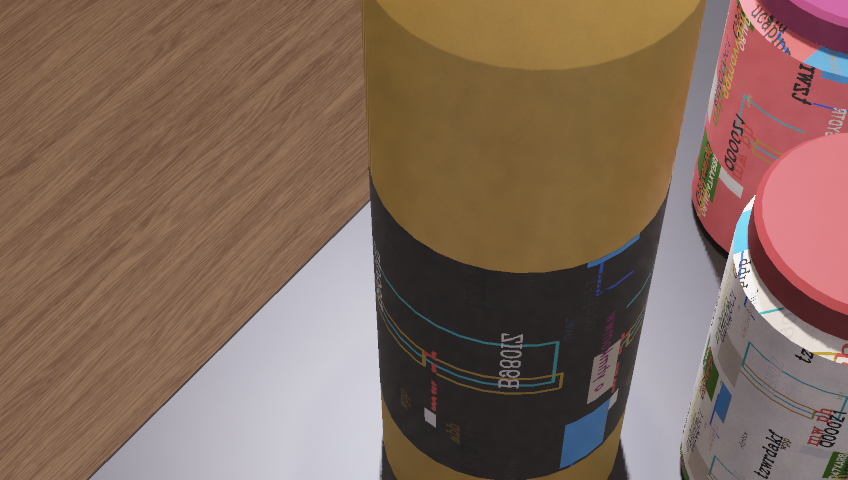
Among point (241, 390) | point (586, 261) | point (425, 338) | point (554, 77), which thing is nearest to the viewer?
point (554, 77)

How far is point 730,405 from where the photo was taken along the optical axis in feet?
1.511

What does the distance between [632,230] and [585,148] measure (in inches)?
1.91

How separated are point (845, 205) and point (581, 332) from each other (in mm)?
85

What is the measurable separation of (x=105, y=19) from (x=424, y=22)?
1675 millimetres

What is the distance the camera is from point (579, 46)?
1.083ft

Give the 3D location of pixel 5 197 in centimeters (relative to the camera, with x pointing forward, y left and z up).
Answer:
(174.6, 50.5, 5.1)

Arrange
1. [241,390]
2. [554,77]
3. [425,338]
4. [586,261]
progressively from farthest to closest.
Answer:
1. [241,390]
2. [425,338]
3. [586,261]
4. [554,77]

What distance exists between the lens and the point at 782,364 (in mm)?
424

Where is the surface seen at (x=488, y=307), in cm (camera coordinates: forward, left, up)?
(40.7, -1.8, -1.9)

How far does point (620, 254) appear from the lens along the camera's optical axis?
0.400m

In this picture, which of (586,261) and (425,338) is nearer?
(586,261)

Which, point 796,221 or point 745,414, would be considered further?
point 745,414

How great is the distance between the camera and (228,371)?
1.830 feet

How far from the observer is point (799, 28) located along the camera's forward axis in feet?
1.603

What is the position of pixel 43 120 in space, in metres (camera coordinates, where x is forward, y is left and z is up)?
(1.824, 0.480, 0.151)

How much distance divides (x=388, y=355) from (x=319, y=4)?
153.3cm

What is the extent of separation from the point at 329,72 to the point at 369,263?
4.291ft

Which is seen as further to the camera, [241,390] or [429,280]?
[241,390]

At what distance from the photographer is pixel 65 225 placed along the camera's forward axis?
1718 millimetres

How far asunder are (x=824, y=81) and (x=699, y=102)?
15.3 cm

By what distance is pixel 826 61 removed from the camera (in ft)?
1.605

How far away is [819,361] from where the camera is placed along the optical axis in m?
0.413
